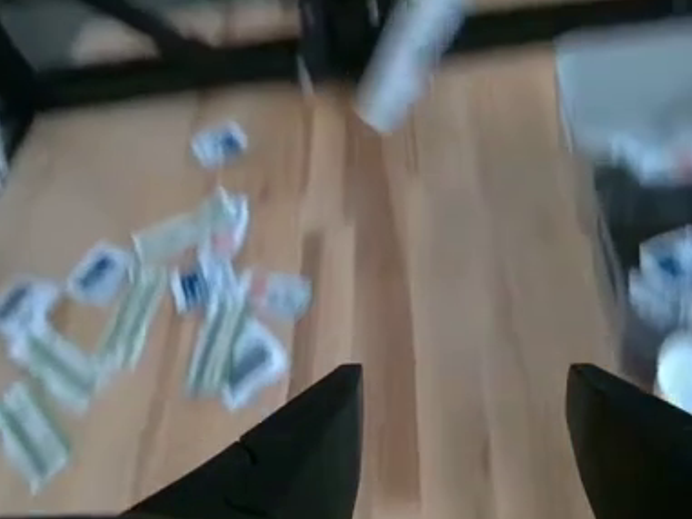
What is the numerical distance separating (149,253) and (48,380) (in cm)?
12.6

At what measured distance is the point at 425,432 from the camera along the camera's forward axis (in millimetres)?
363

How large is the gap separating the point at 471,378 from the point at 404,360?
1.90 inches

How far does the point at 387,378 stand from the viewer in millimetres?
394

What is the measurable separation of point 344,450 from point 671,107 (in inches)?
20.23

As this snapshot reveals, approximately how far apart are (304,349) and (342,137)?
0.234 metres

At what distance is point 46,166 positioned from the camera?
632 millimetres

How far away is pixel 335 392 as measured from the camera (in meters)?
0.091

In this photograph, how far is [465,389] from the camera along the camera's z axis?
1.232 feet

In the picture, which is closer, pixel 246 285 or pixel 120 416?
pixel 120 416

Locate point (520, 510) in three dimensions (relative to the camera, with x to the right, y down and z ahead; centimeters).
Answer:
(9.9, 14.4, 31.9)

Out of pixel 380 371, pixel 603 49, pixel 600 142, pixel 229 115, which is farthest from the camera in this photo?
pixel 229 115

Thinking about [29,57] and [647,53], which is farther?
[29,57]

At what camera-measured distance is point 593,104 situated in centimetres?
48.7

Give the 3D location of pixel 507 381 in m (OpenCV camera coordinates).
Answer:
(0.106, 0.080, 0.372)

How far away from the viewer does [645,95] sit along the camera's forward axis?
478 mm

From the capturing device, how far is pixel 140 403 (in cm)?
42.2

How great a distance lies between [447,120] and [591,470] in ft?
1.632

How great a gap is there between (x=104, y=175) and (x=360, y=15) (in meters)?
0.296

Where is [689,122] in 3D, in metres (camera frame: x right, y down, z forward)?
(0.299, -0.120, 0.481)

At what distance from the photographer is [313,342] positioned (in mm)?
425

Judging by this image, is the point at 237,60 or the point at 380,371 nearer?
the point at 380,371

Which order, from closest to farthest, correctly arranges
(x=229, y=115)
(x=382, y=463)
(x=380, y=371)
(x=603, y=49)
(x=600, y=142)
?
(x=382, y=463)
(x=380, y=371)
(x=603, y=49)
(x=600, y=142)
(x=229, y=115)
